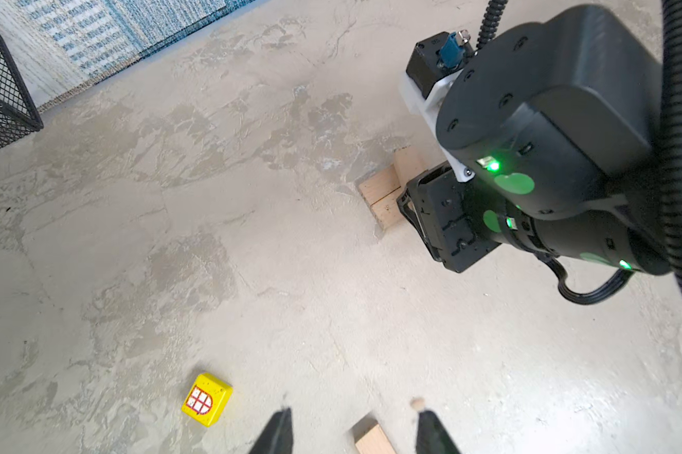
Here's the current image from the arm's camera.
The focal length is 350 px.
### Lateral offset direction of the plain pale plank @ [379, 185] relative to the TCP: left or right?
right

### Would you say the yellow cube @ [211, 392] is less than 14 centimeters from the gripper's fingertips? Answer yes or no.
no

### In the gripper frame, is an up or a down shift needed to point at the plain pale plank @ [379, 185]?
down

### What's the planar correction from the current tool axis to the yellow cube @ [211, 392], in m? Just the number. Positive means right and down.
(-0.120, 0.184)

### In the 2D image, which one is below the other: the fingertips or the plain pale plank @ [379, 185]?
the fingertips

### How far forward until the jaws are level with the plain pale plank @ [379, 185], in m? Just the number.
0.270

